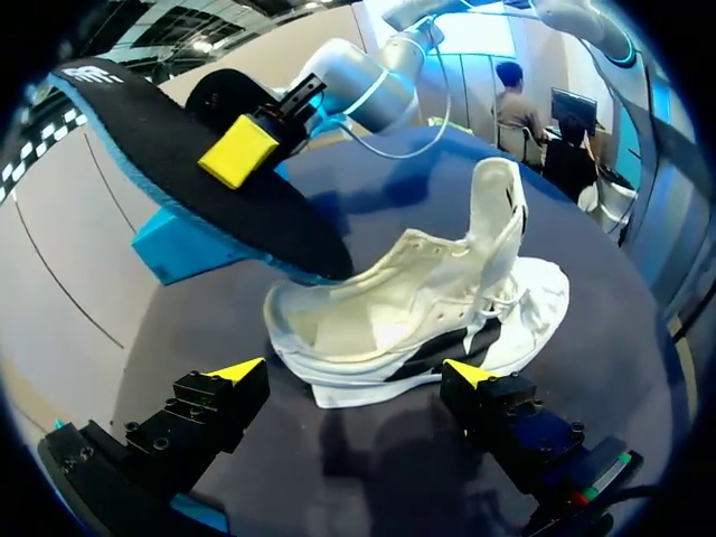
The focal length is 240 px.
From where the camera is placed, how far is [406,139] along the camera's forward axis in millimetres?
712

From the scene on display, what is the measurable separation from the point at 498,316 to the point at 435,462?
133 mm

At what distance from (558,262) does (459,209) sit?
19.2 centimetres

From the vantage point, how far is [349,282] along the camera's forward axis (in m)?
0.185

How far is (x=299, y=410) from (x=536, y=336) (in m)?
0.230

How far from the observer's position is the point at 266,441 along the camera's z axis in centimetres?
18.3

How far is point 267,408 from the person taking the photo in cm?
20.9

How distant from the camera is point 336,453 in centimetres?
16.8

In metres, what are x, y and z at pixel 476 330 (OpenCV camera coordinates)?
(0.084, 0.040, 0.148)

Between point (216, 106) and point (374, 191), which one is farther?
point (374, 191)

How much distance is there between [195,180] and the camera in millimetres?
68

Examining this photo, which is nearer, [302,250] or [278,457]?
[302,250]

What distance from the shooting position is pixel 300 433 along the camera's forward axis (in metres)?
0.186

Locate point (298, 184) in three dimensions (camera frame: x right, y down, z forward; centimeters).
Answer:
(-16.0, -25.0, 61.1)

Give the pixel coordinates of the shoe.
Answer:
[414,314]

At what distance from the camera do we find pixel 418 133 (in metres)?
0.753

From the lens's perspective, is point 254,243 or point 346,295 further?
point 346,295

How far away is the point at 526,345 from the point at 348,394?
0.156m
